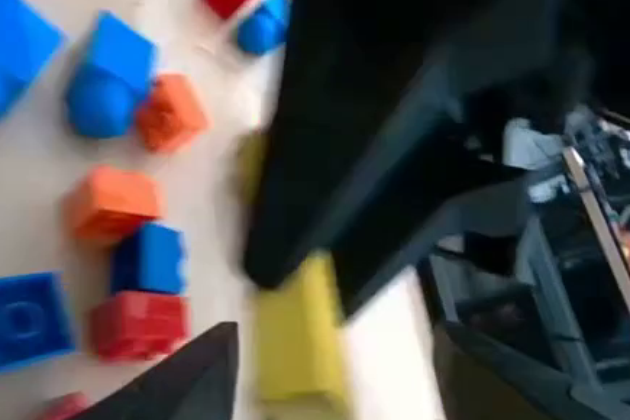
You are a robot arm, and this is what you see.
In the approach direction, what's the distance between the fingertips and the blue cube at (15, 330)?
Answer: 49 millimeters from the fingertips.
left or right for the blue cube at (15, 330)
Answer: Left for the blue cube at (15, 330).
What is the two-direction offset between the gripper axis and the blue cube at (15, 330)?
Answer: Shift 106 millimeters left and 26 millimeters down.
